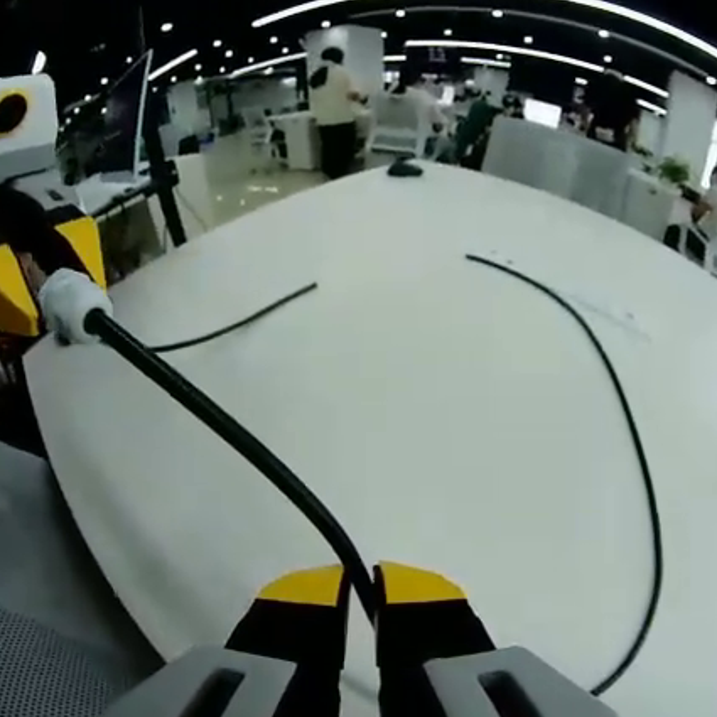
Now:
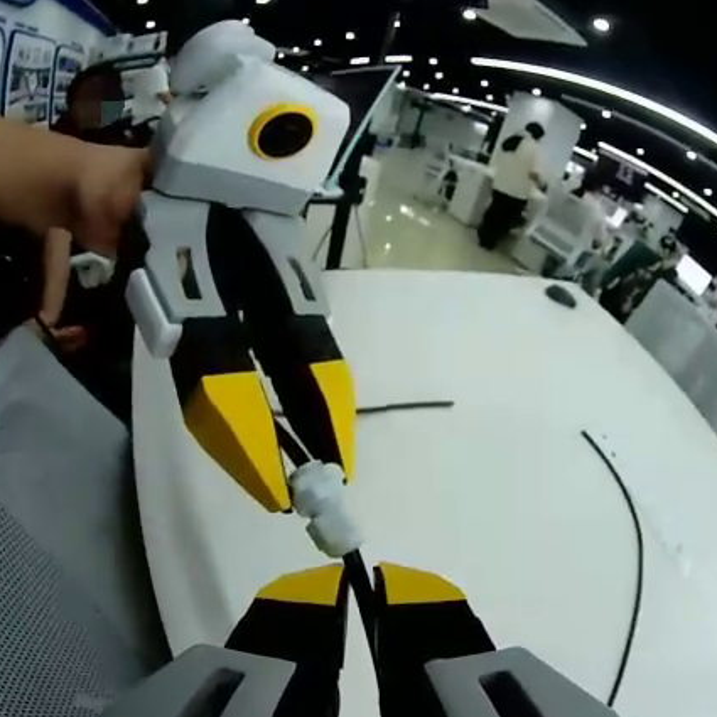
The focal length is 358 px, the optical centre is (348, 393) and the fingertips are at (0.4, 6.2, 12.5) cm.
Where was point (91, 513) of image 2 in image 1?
[43, 556]
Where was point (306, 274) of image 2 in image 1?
[54, 189]
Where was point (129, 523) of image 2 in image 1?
[75, 543]
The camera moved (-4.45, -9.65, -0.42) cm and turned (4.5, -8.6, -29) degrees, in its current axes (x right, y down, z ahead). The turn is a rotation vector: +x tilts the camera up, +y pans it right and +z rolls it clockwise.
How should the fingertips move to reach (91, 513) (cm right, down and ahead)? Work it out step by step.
Same point in image 1: (43, 556)
Lens distortion: too large to triangulate
Depth ≈ 22.2 cm
Right of the camera ≈ -20.7 cm
Down from the camera ≈ 9.7 cm
Offset = (right, down, depth) - fingertips = (-20.7, 9.7, 22.2) - (0.4, 6.2, 12.5) = (-21.1, 3.5, 9.7) cm
Between the fingers? no
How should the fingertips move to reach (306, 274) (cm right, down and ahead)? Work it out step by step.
Same point in image 1: (54, 189)
Lens distortion: too large to triangulate
Depth ≈ 13.8 cm
Right of the camera ≈ -1.7 cm
Down from the camera ≈ -4.8 cm
Offset = (right, down, depth) - fingertips = (-1.7, -4.8, 13.8) - (0.4, 6.2, 12.5) = (-2.1, -11.0, 1.3) cm
Between the fingers? no
